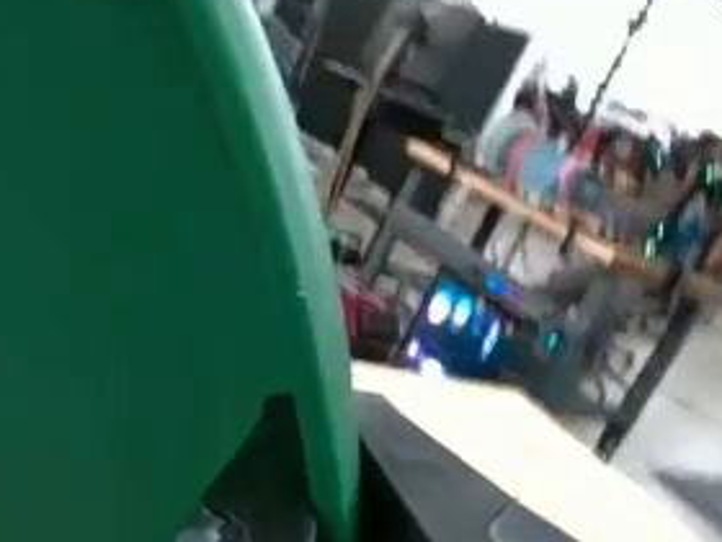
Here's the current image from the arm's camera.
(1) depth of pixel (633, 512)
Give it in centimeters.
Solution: around 109.4 cm
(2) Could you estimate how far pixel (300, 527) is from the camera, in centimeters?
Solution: around 7.1 cm
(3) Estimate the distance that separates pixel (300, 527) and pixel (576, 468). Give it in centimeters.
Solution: around 115.1 cm
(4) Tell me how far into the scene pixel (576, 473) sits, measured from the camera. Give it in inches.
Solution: around 44.8 in
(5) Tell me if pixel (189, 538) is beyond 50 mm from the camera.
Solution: yes
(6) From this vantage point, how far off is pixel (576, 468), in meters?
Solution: around 1.160 m
